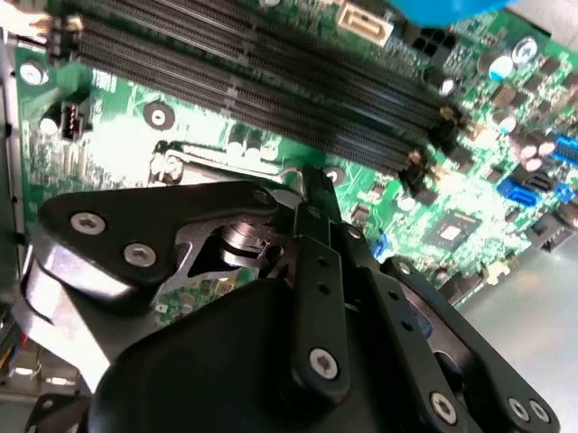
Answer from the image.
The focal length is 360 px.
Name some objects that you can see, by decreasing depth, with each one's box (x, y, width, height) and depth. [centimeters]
1. blue plastic object: [371, 229, 21, 34], 16.5 cm
2. blue plastic object: [498, 178, 42, 29], 15.7 cm
3. blue plastic object: [555, 183, 21, 21], 15.4 cm
4. blue plastic object: [551, 134, 27, 33], 14.7 cm
5. green motherboard: [15, 0, 563, 325], 14.0 cm

